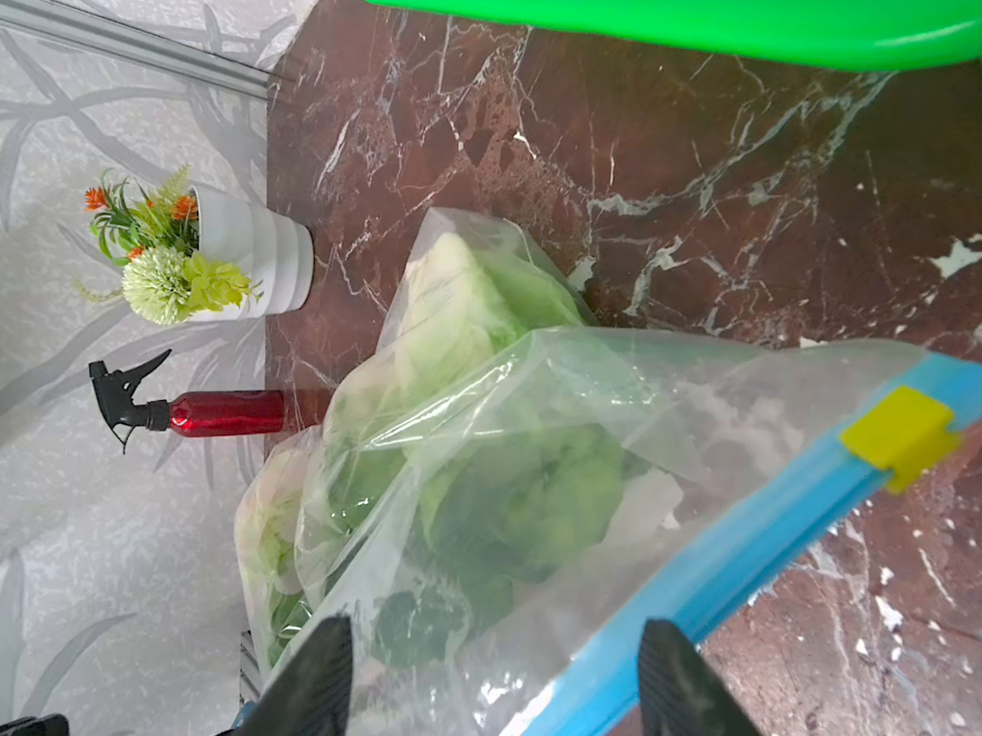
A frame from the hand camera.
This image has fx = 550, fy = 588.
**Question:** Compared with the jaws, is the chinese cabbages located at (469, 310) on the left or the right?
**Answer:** left

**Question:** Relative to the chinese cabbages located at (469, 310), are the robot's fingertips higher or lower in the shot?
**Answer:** lower

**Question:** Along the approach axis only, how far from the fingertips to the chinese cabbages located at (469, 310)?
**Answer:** 170 mm

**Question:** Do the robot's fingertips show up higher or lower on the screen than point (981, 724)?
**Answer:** higher

